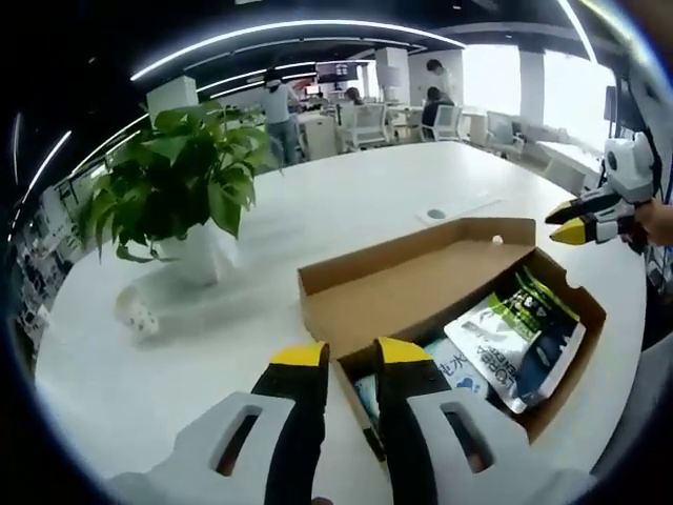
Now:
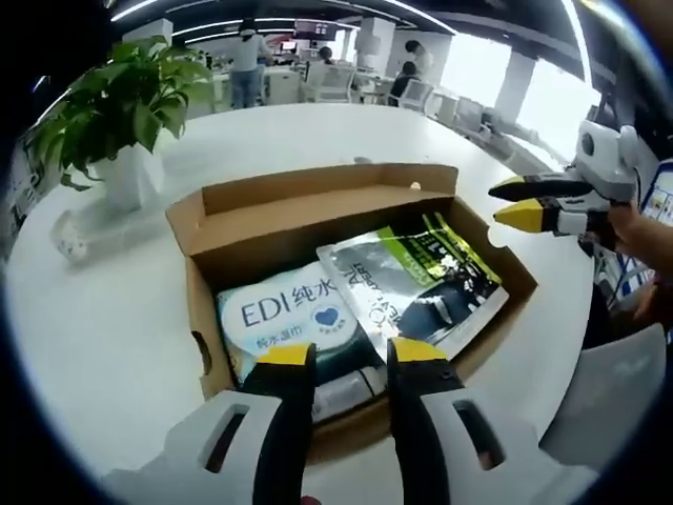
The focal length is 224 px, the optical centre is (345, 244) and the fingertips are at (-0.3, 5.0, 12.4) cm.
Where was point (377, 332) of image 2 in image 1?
[502, 388]
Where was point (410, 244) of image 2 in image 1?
[512, 305]
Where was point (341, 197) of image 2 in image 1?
[433, 263]
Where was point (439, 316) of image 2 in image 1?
[541, 362]
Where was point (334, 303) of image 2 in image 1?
[469, 373]
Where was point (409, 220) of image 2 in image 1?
[506, 281]
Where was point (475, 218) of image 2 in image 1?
[554, 265]
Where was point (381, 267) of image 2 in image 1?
[497, 333]
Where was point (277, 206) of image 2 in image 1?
[374, 280]
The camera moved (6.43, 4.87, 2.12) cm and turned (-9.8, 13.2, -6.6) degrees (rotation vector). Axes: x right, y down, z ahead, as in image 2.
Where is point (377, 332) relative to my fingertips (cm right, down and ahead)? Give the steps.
Match in image 1: (502, 388)
Lens distortion: too large to triangulate
Depth ~ 14.9 cm
Right of the camera ~ 2.3 cm
Down from the camera ~ 6.3 cm
From the fingertips = (right, down, depth) - fingertips = (2.3, 6.3, 14.9) - (-0.3, 5.0, 12.4) = (2.6, 1.3, 2.5) cm
Between the fingers? no
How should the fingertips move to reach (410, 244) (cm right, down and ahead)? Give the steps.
Match in image 1: (512, 305)
Lens distortion: too large to triangulate
Depth ~ 21.7 cm
Right of the camera ~ 6.5 cm
Down from the camera ~ 0.1 cm
From the fingertips = (right, down, depth) - fingertips = (6.5, 0.1, 21.7) - (-0.3, 5.0, 12.4) = (6.8, -4.9, 9.3) cm
Between the fingers? no
